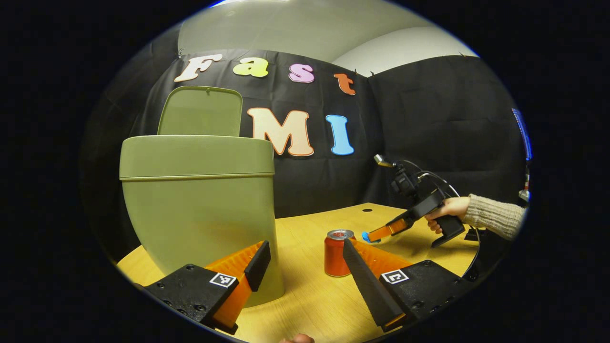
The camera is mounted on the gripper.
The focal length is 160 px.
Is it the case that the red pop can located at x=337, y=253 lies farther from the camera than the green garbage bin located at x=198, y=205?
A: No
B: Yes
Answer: B
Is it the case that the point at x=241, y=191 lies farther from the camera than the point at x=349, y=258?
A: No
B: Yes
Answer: B
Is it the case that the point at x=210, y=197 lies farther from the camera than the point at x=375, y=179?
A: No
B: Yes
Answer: A
